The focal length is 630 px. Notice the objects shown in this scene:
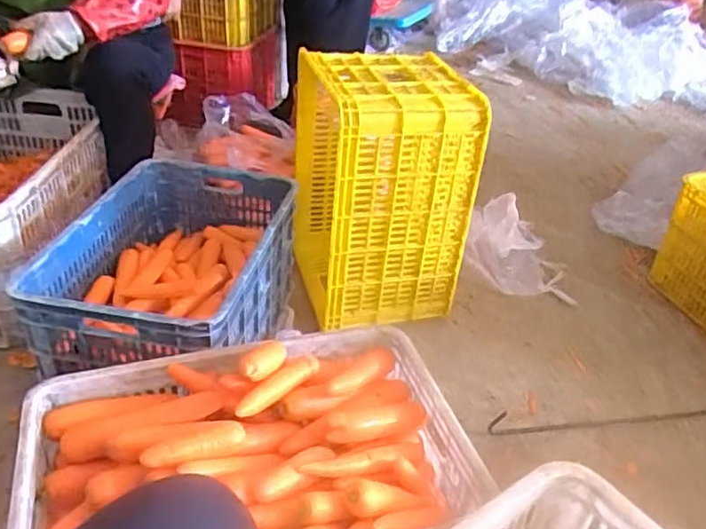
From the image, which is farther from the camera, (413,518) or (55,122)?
(55,122)

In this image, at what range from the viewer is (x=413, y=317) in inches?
55.51

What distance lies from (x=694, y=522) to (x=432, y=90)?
0.90 meters

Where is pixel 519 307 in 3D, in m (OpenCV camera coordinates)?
(0.409, 0.106, 1.545)

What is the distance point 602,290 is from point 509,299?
0.853ft

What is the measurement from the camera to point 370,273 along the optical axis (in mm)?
1319

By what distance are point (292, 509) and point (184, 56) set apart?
5.607ft

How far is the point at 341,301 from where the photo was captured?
4.383 feet

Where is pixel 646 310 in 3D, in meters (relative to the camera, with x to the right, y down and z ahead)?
(0.747, 0.116, 1.587)

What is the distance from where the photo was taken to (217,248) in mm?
1383

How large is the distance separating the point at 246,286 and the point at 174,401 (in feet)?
1.03

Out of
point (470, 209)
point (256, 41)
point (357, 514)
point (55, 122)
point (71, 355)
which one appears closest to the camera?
point (357, 514)

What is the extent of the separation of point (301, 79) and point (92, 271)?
23.42 inches

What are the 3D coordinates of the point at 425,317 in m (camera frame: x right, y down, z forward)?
(0.165, 0.119, 1.421)

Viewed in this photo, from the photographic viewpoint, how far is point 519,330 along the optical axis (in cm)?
147.8

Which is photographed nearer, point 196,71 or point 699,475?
point 699,475

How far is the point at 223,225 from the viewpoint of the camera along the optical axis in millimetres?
1443

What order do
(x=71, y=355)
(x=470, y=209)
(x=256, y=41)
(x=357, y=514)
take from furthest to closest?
(x=256, y=41)
(x=470, y=209)
(x=71, y=355)
(x=357, y=514)

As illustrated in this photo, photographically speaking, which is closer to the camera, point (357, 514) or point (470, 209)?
point (357, 514)

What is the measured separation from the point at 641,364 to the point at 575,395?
21.8 centimetres

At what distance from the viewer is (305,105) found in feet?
4.65

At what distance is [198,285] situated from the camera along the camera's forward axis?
3.945 ft

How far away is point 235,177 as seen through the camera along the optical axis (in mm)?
1422
